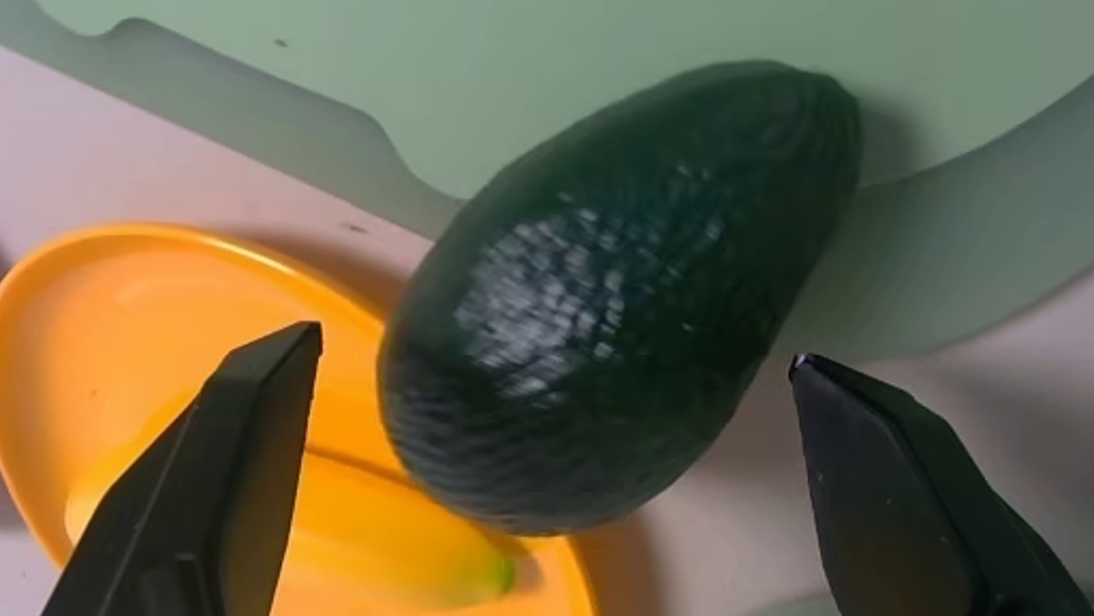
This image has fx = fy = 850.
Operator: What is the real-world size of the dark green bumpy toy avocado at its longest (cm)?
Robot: I make the dark green bumpy toy avocado about 8.7 cm.
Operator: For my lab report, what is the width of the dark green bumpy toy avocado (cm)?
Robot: I'd put it at 5.2 cm.
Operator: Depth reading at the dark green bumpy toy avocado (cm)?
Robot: Approximately 12.0 cm.
